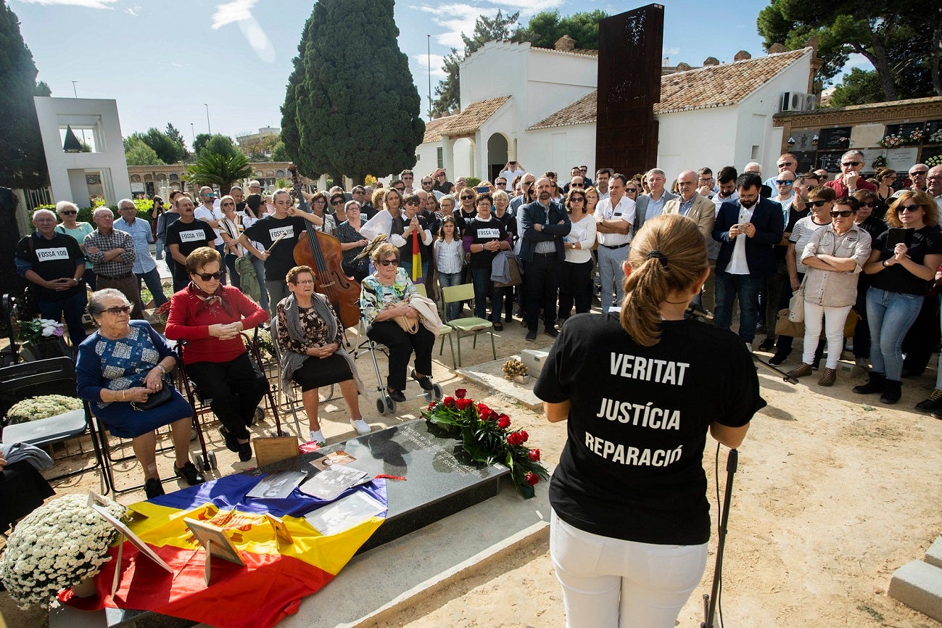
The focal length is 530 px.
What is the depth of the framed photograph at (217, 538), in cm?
278.3
